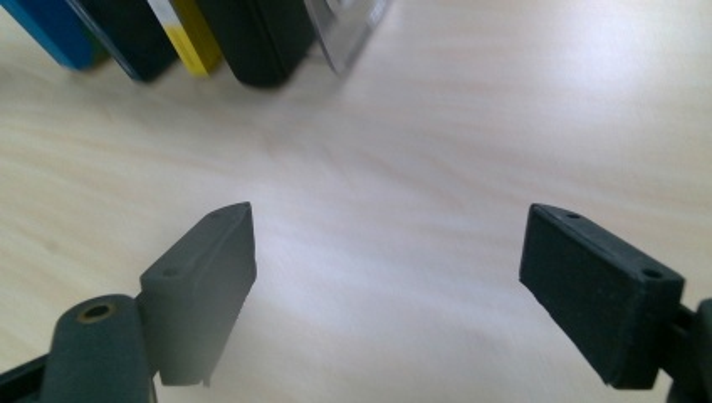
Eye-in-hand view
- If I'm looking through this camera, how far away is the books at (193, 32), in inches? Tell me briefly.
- The range from the camera to the books at (193, 32) is 9.2 inches.
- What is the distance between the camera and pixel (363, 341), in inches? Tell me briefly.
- Along the camera's viewing axis, pixel (363, 341) is 6.0 inches out.
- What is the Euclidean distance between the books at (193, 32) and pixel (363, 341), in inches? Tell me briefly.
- The Euclidean distance from the books at (193, 32) to pixel (363, 341) measures 8.4 inches.
